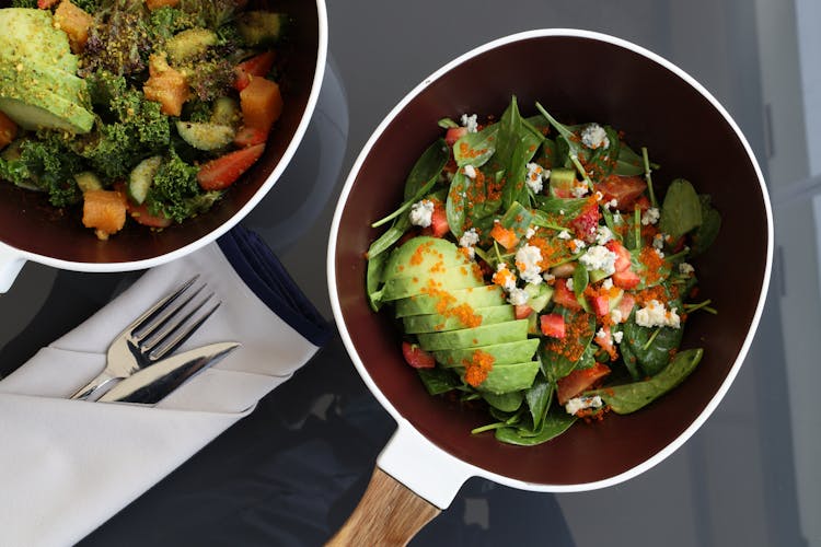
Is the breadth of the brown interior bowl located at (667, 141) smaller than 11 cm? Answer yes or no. No
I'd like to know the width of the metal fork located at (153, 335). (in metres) Approximately 0.028 m
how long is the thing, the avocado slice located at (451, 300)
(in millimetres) Approximately 58 mm
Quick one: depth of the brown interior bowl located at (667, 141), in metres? Approximately 0.698 m
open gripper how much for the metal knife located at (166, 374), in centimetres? Approximately 1.9 cm
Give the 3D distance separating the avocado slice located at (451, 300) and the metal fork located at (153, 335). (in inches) Approximately 7.6 in
